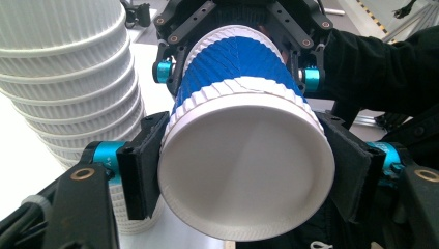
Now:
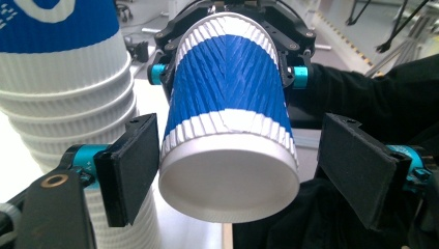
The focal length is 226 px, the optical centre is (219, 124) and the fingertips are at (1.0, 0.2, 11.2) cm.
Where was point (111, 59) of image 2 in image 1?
[101, 11]
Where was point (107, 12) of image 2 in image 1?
out of view
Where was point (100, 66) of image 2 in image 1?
[89, 18]
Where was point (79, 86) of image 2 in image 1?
[65, 41]
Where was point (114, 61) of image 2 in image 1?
[105, 14]
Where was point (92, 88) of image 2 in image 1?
[82, 44]
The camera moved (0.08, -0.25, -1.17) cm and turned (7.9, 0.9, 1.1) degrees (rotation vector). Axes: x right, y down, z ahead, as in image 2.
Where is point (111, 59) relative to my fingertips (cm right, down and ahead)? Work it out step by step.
Same point in image 1: (101, 11)
Lens distortion: small
With the camera's turn undone = (101, 11) rotated by (-7.9, -0.9, -1.1) degrees = (101, 49)
Shift in x = 101 - 111 = -10 px
Pixels from centre = 101 - 219 = -118 px
Depth = (focal length × move right - pixels from centre × move ahead) / shift = (226 × 0.08 - (-118) × (-1.17)) / (-10) = (18.08 - 138.06) / (-10) = -119.98 / (-10) = 12.0 cm
Right of the camera = (x - centre x) × depth / focal length = (111 - 219) × 12.0 / 226 = -5.7 cm
Down from the camera = (y - centre y) × depth / focal length = (59 - 124) × 12.0 / 226 = -3.5 cm
From the fingertips = (right, down, depth) - fingertips = (-5.7, -3.5, 12.0) - (1.0, 0.2, 11.2) = (-6.7, -3.7, 0.8) cm
Is that point where the fingertips would close? no
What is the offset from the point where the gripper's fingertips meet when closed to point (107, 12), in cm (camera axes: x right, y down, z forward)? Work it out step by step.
Same point in image 1: out of view, so can't triangulate
Depth ≈ 11.9 cm
Right of the camera = (x - centre x) × depth / focal length = (107 - 219) × 11.9 / 226 = -5.9 cm
Down from the camera = (y - centre y) × depth / focal length = (12 - 124) × 11.9 / 226 = -5.9 cm
From the fingertips = (right, down, depth) - fingertips = (-5.9, -5.9, 11.9) - (1.0, 0.2, 11.2) = (-6.9, -6.1, 0.7) cm
Is that point where the fingertips would close? no
